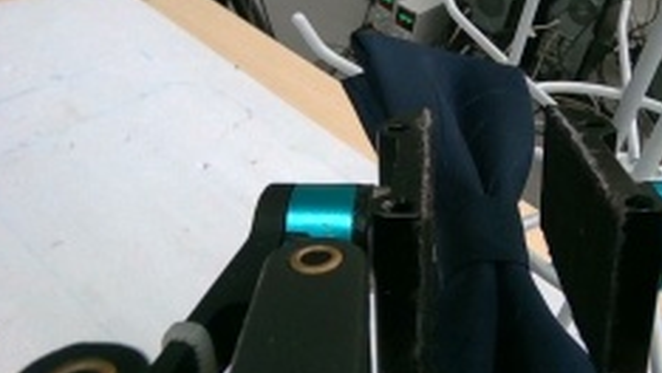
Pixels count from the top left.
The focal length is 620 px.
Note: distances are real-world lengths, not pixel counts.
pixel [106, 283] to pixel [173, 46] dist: 24.7 cm
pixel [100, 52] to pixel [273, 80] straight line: 13.9 cm
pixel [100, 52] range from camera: 52.8 cm
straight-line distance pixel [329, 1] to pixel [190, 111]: 163.8 cm
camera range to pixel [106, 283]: 37.1 cm
